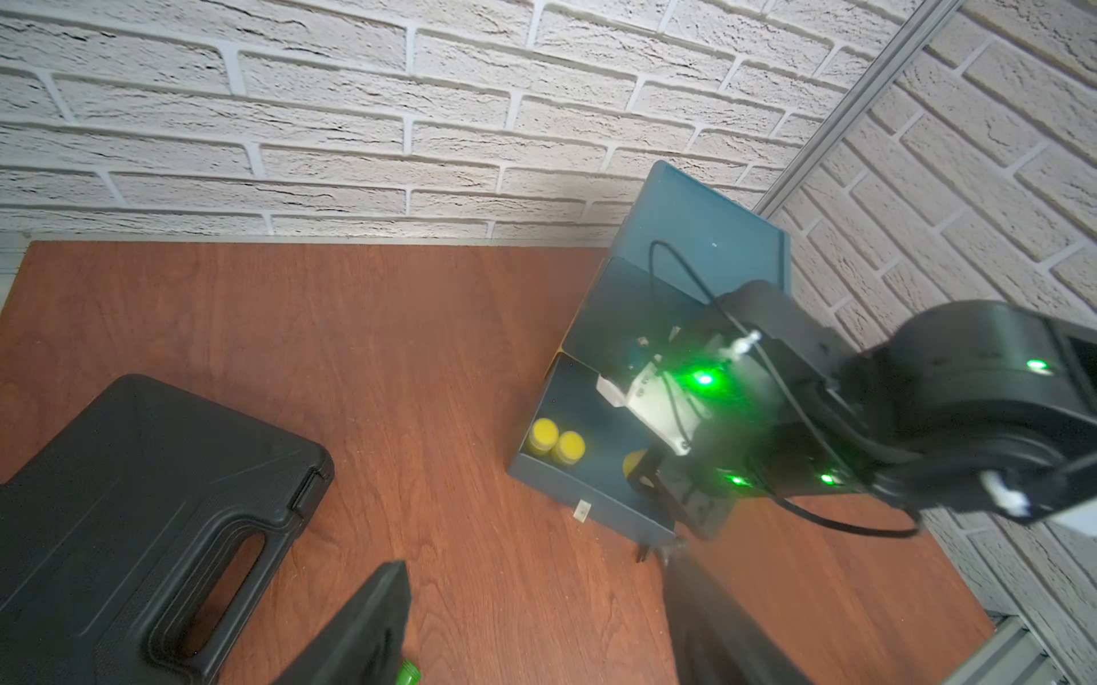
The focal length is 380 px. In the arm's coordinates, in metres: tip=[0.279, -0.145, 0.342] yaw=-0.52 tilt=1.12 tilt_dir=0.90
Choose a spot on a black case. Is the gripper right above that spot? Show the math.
Black case: pixel (148, 504)
Where the gripper would land: (436, 626)
Error right in the picture ≈ -0.231 m
Error up in the picture ≈ 0.071 m
Picture right, in the arm's axes = (cos(yaw), sin(yaw)) = (cos(-0.52), sin(-0.52)) = (0.868, -0.497)
Picture up, in the arm's axes = (-sin(yaw), cos(yaw)) = (0.497, 0.868)
Move = error right * picture right + error up * picture up = -0.231 * (0.868, -0.497) + 0.071 * (0.497, 0.868) = (-0.165, 0.176) m
Target = tip + move = (0.279, -0.145) + (-0.165, 0.176) = (0.114, 0.031) m
Distance to move = sqrt((-0.165)^2 + 0.176^2) = 0.241 m
Lined up (within 0.02 m)? 0.241 >= 0.02, so no
